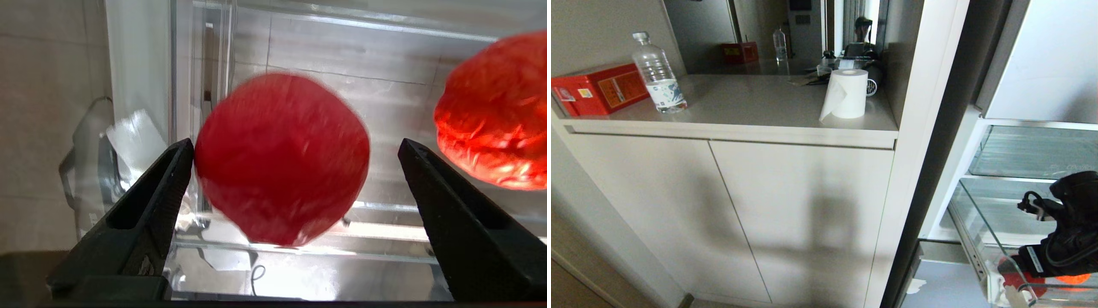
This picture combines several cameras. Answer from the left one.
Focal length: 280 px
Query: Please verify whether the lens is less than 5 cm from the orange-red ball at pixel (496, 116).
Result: no
